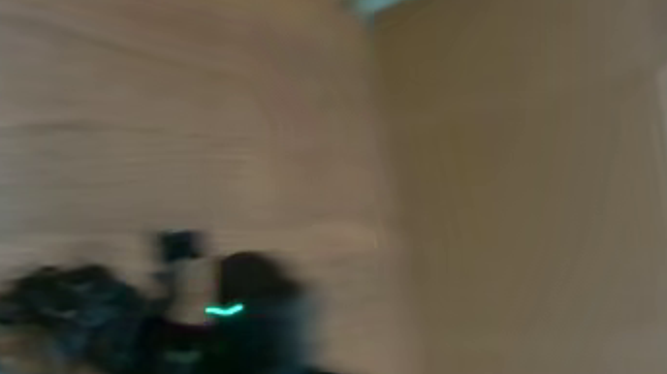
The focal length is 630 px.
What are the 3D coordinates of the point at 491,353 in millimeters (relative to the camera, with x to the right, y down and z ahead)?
(248, 266, 1026)

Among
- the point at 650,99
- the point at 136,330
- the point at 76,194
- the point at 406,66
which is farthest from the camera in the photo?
the point at 406,66

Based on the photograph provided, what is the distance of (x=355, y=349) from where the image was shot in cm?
95.5

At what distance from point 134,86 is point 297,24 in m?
0.37

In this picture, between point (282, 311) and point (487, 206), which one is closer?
point (282, 311)

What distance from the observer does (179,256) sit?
51.1cm

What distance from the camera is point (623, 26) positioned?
945 mm

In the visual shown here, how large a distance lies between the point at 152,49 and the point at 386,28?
535mm

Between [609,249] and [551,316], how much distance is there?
13.0cm

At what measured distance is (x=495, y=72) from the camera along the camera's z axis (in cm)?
104.3

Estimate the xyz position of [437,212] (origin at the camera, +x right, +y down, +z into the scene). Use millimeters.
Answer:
(169, 44, 1084)

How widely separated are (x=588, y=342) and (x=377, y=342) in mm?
305

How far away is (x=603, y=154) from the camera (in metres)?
0.95

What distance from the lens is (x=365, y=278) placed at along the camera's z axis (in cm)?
101.7

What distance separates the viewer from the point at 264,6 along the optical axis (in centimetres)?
93.0

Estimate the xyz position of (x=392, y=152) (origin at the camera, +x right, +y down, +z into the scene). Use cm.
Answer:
(9.9, -6.0, 113.4)

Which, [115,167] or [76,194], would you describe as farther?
[115,167]

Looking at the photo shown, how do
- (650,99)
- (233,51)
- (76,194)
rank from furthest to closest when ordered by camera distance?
(650,99), (233,51), (76,194)

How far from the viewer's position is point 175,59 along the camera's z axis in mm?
758

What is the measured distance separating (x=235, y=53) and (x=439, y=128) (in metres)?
0.39

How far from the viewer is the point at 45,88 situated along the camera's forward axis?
60.0 cm

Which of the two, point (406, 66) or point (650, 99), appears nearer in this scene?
point (650, 99)

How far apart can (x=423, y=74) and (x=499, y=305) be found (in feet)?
1.32
